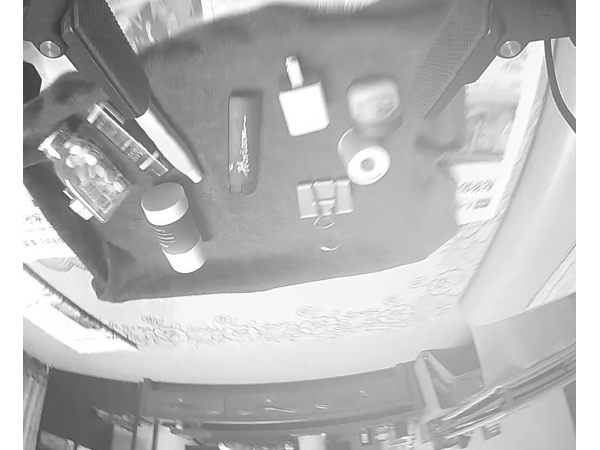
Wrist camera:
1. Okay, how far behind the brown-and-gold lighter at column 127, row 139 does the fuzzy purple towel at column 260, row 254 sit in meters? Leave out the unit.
0.107
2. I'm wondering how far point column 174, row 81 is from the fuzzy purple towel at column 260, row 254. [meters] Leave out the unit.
0.178
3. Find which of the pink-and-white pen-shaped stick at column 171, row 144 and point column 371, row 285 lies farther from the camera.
point column 371, row 285
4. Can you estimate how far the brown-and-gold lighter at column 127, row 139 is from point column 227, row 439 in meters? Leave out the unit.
1.980
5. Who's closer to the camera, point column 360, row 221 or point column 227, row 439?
point column 360, row 221
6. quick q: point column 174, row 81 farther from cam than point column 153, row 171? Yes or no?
no
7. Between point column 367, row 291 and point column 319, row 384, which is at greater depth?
point column 319, row 384
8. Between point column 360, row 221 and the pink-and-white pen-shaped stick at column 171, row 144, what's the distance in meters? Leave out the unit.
0.173
